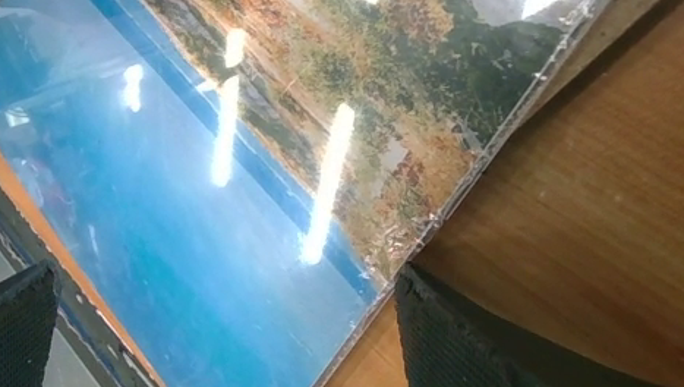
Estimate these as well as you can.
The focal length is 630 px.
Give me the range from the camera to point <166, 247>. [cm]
approx. 25.2 cm

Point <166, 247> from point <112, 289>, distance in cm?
approx. 10.2 cm

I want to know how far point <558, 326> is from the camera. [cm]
approx. 13.4 cm

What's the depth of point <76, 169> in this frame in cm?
approx. 28.9 cm

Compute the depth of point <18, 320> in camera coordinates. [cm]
approx. 11.5 cm

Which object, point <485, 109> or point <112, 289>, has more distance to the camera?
point <112, 289>

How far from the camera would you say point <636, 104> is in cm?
approx. 10.3 cm

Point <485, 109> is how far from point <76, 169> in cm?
approx. 23.0 cm

